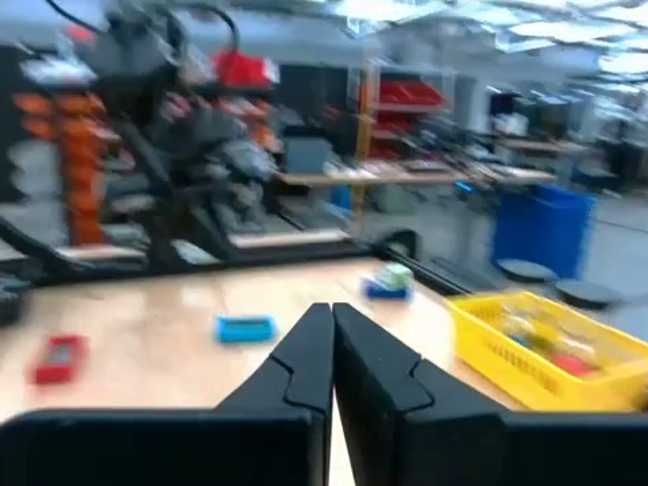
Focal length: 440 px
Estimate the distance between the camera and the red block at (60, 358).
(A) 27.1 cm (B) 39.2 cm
B
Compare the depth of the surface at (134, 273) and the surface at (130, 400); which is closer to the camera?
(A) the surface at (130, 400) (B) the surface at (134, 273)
A
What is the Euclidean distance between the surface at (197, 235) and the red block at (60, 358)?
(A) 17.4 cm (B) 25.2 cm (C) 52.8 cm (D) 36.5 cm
A
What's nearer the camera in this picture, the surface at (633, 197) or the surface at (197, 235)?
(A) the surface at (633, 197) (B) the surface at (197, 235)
B
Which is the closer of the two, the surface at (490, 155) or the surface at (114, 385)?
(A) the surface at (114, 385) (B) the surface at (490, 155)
A
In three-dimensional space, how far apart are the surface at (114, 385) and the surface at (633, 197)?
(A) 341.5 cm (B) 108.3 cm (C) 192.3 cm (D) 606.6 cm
D
